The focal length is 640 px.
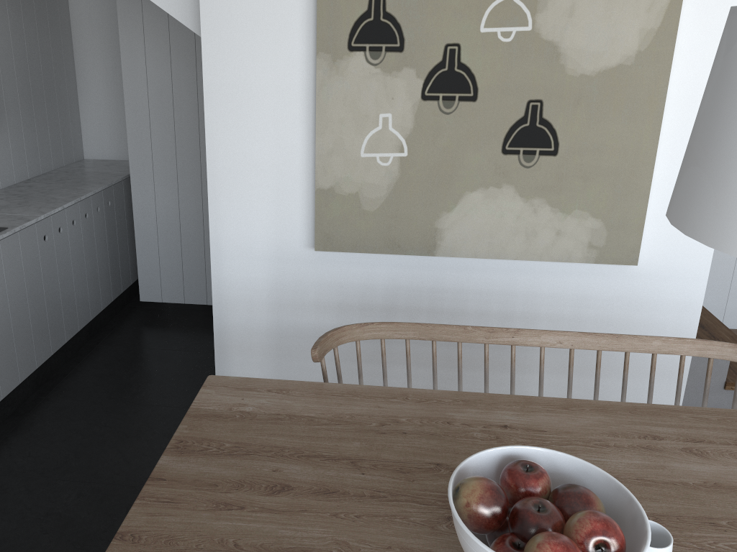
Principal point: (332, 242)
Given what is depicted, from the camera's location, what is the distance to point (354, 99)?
8.06ft

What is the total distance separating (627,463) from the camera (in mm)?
1405

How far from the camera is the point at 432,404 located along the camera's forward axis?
1.63 meters

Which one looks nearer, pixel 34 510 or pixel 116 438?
pixel 34 510

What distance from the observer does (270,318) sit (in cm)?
283

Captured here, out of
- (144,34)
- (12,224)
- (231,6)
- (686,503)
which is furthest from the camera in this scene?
(144,34)

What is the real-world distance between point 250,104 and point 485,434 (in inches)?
63.8

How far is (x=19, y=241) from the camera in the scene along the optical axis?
3120mm

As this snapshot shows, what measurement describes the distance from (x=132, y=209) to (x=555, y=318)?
297cm

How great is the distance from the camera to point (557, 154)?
2.44 meters

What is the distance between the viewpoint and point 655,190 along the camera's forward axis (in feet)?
8.20

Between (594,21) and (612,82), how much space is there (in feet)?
0.76

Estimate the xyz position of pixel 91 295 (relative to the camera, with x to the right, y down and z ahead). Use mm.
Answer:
(-1471, 326, 3899)

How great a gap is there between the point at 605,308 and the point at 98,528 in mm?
2195

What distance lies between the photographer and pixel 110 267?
414 cm

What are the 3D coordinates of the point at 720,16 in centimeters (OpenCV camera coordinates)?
(140, -81, 229)

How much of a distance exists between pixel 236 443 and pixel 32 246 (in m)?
2.24

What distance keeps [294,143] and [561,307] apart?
1.31m

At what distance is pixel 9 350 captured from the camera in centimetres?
308

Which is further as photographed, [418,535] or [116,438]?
[116,438]

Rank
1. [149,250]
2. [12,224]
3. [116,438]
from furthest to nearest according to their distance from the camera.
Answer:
[149,250] > [12,224] > [116,438]

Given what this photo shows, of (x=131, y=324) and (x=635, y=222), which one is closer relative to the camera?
(x=635, y=222)

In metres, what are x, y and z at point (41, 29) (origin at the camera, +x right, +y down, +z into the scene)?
(-1.94, -1.41, 4.23)
